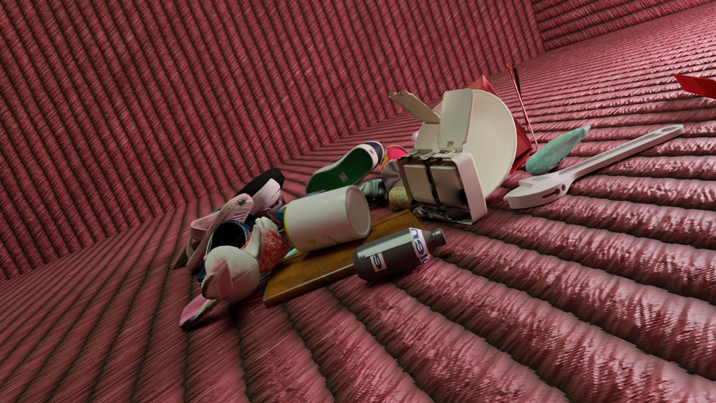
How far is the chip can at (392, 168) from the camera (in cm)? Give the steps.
Edges: (393, 144), (387, 191)
Physical size across the view ~ 10.2 cm
Size in pixels = sqrt((393 - 387)**2 + (191 - 144)**2) = 47 px
Focal length ~ 510 px
Distance = focal length * physical size / size in pixels = 510 * 10.2 / 47 = 110.7 cm
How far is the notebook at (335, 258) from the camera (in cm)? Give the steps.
Edges: (264, 292), (424, 227)
Physical size across the view ~ 25.4 cm
Size in pixels = sqrt((424 - 264)**2 + (292 - 227)**2) = 173 px
Distance = focal length * physical size / size in pixels = 510 * 25.4 / 173 = 74.9 cm
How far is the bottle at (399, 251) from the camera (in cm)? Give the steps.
Edges: (354, 268), (444, 235)
Physical size across the view ~ 11.3 cm
Size in pixels = sqrt((444 - 354)**2 + (268 - 235)**2) = 96 px
Distance = focal length * physical size / size in pixels = 510 * 11.3 / 96 = 60.0 cm
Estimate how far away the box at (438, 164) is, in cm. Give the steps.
Edges: (448, 91), (465, 224)
Physical size across the view ~ 18.8 cm
Size in pixels = sqrt((465 - 448)**2 + (224 - 91)**2) = 134 px
Distance = focal length * physical size / size in pixels = 510 * 18.8 / 134 = 71.6 cm
